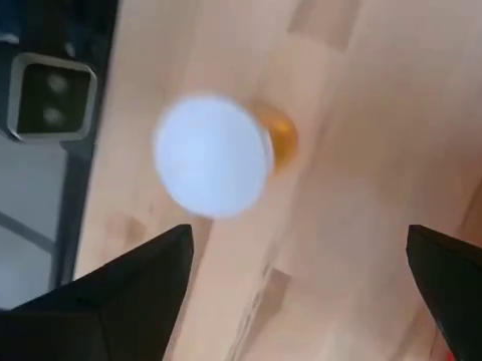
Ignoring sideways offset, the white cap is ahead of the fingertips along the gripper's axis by 1.8 cm.
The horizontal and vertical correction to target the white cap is 3.2 cm left and 2.7 cm up.
